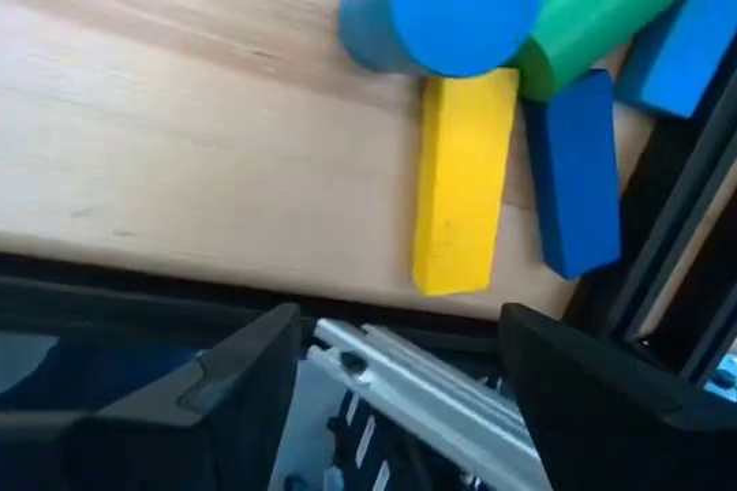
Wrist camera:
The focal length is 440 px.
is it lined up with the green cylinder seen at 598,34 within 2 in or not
no
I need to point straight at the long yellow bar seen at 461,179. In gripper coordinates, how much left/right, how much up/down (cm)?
right by 2.2 cm, up by 2.4 cm
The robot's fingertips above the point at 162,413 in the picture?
yes
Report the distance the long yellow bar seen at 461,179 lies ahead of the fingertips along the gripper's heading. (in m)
0.051 m
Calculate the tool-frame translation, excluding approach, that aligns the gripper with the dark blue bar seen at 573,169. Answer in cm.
right by 6.4 cm, up by 2.5 cm
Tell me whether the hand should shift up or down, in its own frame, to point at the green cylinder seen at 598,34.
up
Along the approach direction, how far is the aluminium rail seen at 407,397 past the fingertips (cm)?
2.2 cm
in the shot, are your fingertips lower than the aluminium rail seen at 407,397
no
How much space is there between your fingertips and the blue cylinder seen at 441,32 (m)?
0.065 m
